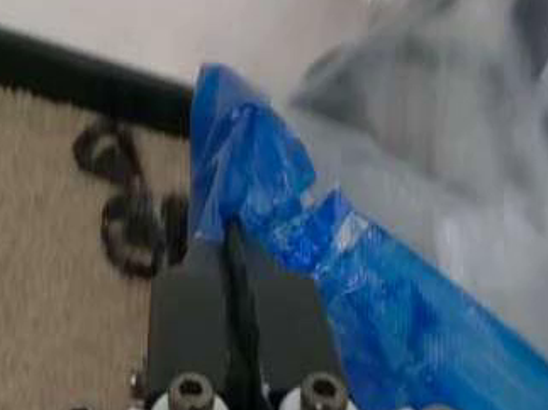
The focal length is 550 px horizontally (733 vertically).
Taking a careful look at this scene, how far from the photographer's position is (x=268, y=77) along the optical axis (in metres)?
0.50

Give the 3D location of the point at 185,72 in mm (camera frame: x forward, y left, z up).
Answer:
(490, 78, 88)

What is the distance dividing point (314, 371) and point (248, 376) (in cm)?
1.2

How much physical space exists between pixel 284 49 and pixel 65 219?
0.705ft

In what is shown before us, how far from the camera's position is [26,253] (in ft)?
1.39

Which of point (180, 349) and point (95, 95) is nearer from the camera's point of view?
point (180, 349)

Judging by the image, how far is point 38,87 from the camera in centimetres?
48.2

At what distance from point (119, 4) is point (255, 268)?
1.219ft

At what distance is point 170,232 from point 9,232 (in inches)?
5.43

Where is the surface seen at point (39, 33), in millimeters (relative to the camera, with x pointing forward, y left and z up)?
(455, 199, 112)

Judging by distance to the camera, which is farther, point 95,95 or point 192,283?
point 95,95

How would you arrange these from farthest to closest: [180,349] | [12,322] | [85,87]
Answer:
[85,87] → [12,322] → [180,349]

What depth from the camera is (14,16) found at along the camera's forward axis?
17.40 inches

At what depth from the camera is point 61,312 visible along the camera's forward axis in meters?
0.41

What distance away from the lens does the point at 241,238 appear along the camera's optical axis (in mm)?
128

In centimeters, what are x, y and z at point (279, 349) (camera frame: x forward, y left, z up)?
(9.9, -0.1, -1.9)

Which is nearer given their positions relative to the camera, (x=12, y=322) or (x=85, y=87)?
(x=12, y=322)

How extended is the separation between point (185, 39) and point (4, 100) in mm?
172

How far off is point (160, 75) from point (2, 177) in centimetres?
15.3

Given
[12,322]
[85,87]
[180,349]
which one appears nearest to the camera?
[180,349]

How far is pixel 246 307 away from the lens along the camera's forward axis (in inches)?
4.37

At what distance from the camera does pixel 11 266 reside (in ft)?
1.36

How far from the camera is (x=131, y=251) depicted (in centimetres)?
46.2
